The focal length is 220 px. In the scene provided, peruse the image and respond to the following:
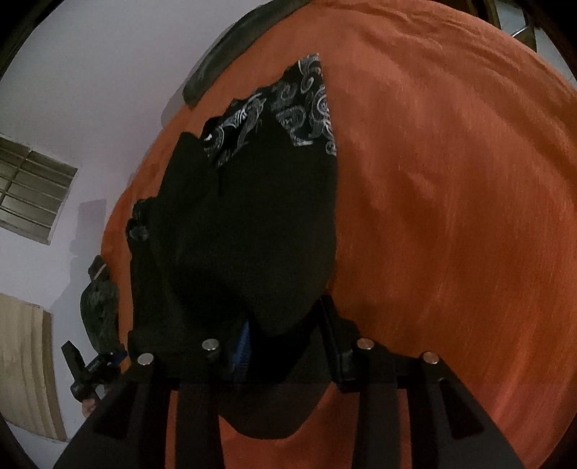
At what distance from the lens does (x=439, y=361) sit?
62 mm

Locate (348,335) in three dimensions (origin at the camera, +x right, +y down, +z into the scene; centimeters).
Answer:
(2.6, 4.0, 8.7)

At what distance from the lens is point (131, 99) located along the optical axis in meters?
0.720

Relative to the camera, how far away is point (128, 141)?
895 millimetres

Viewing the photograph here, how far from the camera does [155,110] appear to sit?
2.721ft

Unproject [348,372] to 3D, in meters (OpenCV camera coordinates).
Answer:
(0.022, 0.047, 0.068)

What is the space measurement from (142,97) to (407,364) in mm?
1264

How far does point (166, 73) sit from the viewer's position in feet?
2.272

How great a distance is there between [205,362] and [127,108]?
49.31 inches

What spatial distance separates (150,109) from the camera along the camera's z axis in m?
0.810

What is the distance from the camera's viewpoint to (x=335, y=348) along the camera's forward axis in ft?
0.261

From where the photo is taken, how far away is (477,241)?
104 mm

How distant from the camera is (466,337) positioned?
3.70 inches

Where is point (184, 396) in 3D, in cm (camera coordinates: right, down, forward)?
(-3.1, 4.6, 5.0)
